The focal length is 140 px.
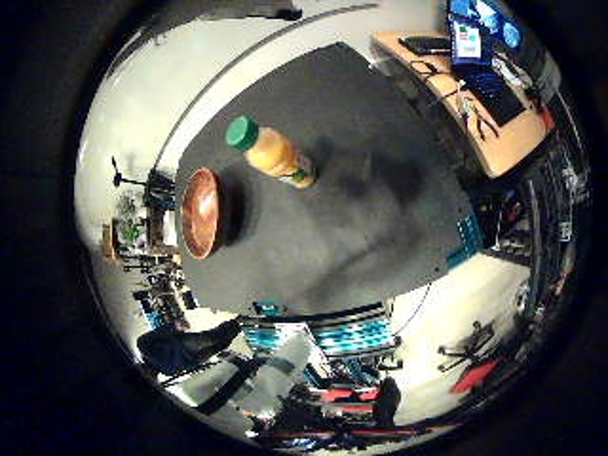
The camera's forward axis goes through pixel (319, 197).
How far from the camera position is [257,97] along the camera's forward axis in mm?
471

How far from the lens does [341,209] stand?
0.30 meters

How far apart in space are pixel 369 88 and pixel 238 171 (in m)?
0.47

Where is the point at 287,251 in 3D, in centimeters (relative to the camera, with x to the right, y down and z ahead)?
(-10.2, 14.0, 31.0)

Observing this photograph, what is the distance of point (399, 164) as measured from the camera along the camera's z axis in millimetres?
286

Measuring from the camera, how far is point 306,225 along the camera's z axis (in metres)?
0.31

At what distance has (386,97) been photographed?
1.072ft

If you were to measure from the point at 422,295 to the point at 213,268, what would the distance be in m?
1.15

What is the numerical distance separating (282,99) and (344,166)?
34.3 centimetres

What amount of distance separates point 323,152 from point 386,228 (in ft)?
0.72

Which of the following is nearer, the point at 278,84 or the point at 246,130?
the point at 246,130

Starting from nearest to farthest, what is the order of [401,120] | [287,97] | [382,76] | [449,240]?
[449,240]
[401,120]
[382,76]
[287,97]

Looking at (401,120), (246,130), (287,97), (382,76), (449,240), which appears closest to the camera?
(246,130)

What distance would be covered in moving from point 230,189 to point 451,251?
1.990 feet

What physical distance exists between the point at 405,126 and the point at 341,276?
0.36 metres

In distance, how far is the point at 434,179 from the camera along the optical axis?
260 mm

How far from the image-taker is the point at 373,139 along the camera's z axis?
12.31 inches

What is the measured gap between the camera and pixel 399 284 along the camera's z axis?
0.773ft

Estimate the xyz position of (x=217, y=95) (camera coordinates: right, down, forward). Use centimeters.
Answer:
(-55.5, -46.3, 49.1)

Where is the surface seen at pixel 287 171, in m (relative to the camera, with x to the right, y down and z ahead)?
(-0.073, -0.032, 0.230)

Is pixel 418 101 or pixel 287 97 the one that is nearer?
pixel 287 97

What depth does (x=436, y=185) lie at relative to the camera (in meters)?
0.26
